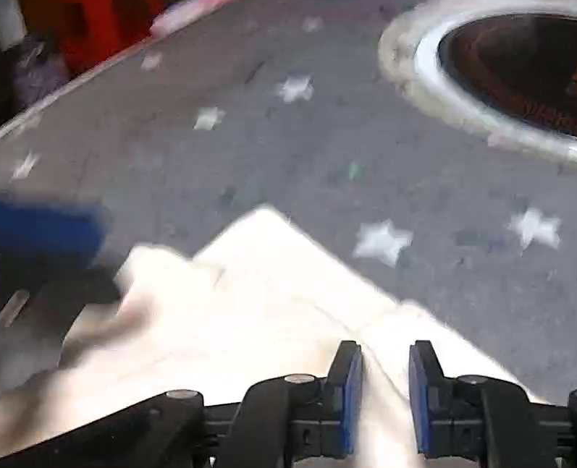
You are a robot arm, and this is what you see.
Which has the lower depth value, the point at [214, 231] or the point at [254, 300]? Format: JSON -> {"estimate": "point at [254, 300]"}
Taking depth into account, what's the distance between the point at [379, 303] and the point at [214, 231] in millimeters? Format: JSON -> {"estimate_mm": 89}
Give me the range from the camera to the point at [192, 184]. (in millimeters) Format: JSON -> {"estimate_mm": 274}
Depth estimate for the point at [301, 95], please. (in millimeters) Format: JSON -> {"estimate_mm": 331}
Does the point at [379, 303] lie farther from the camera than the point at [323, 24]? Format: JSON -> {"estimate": false}
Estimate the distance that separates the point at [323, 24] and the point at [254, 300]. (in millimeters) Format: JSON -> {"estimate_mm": 305}
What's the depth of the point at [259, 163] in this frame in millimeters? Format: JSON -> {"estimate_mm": 282}
